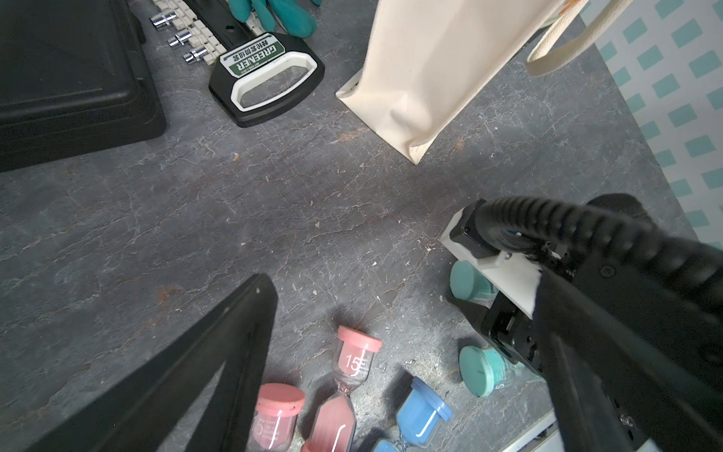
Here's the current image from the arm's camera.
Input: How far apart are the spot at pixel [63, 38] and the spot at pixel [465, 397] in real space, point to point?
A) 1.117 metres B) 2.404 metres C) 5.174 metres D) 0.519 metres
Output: D) 0.519 metres
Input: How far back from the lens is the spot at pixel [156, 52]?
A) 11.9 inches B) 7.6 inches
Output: A) 11.9 inches
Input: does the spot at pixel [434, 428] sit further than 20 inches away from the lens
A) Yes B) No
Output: B) No
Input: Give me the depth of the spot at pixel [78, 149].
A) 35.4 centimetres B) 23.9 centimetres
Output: B) 23.9 centimetres
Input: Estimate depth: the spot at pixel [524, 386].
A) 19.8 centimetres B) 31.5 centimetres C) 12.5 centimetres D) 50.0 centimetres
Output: B) 31.5 centimetres
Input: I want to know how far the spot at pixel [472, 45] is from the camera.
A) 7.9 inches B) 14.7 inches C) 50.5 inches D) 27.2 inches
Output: A) 7.9 inches
